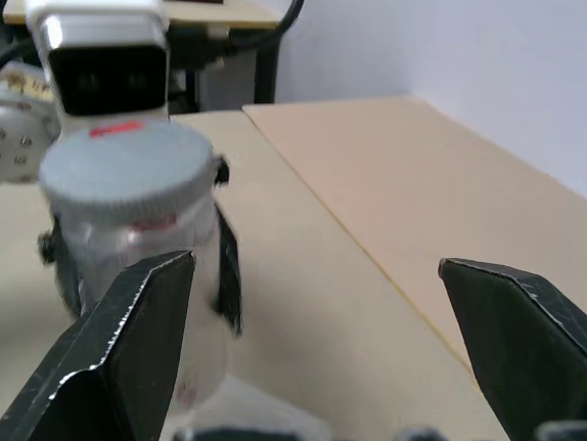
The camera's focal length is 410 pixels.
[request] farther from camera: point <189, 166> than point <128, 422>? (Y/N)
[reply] Y
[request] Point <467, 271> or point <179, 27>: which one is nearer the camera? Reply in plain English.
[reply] Point <467, 271>.
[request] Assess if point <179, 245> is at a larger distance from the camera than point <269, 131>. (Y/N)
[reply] N
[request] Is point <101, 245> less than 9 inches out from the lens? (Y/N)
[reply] Y
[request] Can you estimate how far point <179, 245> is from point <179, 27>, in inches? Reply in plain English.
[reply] I'd say 4.0 inches.
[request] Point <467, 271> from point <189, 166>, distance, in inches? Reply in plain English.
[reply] I'd say 3.1 inches.
